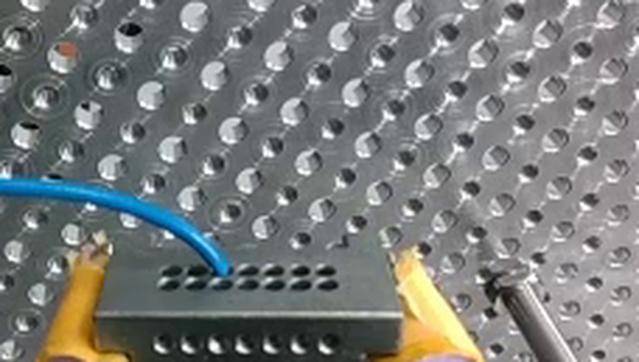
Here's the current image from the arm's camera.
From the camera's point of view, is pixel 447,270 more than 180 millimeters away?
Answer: Yes
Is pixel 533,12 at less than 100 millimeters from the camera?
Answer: No
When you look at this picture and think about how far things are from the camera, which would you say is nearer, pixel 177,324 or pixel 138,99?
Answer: Pixel 177,324
